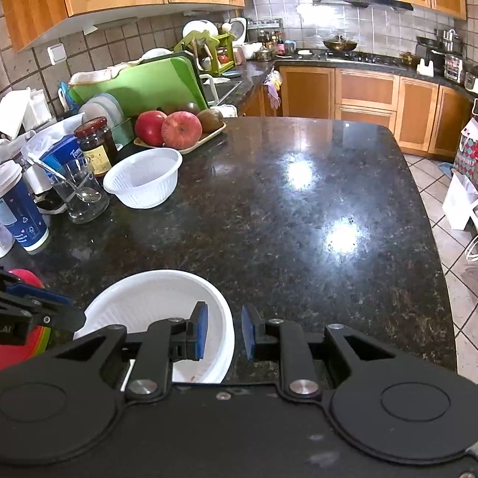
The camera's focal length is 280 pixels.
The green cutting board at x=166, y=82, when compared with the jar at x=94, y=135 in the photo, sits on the right.
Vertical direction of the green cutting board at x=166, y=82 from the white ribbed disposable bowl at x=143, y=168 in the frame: up
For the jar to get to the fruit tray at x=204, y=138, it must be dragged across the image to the right.
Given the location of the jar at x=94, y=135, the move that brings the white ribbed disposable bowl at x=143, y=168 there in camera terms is 3.5 in to the left, 2.4 in up and 1.4 in back.
